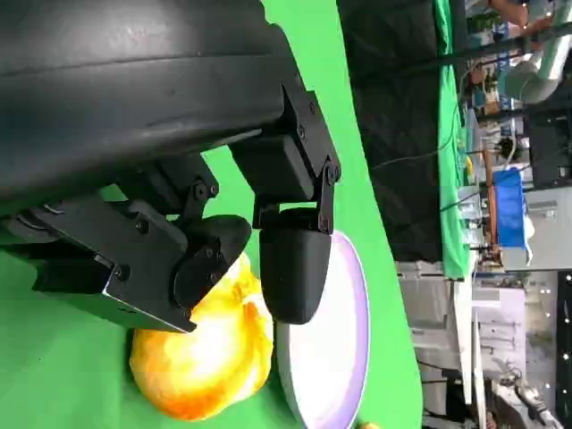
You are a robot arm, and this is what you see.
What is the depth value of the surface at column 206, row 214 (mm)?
It's roughly 235 millimeters from the lens.
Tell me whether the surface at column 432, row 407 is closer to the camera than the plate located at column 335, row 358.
no
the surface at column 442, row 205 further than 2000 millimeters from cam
no
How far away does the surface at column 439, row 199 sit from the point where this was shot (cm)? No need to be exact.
101 centimeters.
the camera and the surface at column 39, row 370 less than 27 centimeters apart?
yes
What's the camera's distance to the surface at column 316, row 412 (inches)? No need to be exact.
It's roughly 13 inches from the lens.
